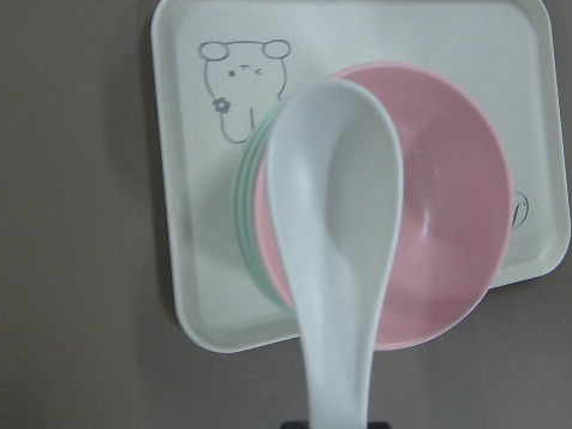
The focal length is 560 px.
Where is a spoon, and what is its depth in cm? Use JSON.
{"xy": [335, 177], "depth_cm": 17.0}
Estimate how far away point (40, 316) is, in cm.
30.2
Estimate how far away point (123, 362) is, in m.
0.317
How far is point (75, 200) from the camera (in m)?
0.310
